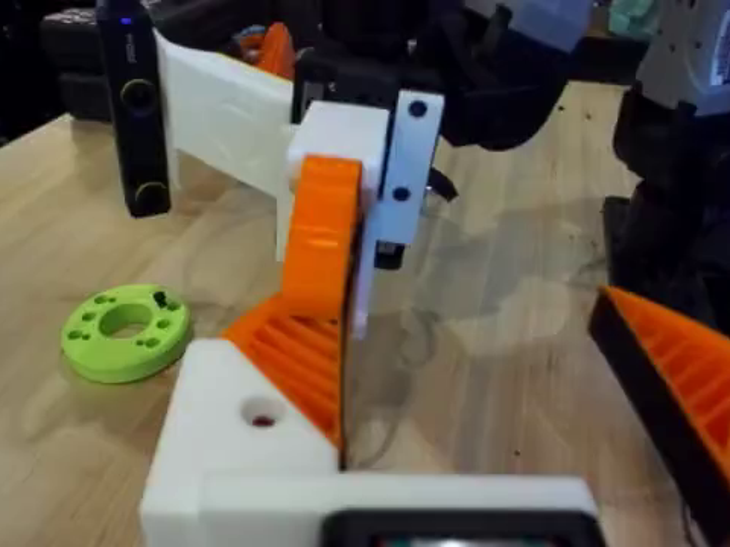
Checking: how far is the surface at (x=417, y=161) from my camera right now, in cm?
The camera sees the surface at (x=417, y=161) at a depth of 23.8 cm.
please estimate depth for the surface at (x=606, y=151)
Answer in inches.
The depth of the surface at (x=606, y=151) is 27.2 in.
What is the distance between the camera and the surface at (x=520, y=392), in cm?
In this image, the depth of the surface at (x=520, y=392) is roughly 37.6 cm.
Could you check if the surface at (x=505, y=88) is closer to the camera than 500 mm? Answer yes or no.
yes
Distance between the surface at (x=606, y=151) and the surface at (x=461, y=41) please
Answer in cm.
A string stretched from the surface at (x=606, y=151) to the surface at (x=461, y=41) would measure 44.7 cm.
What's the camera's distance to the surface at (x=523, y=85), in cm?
The surface at (x=523, y=85) lies at roughly 31.9 cm from the camera.
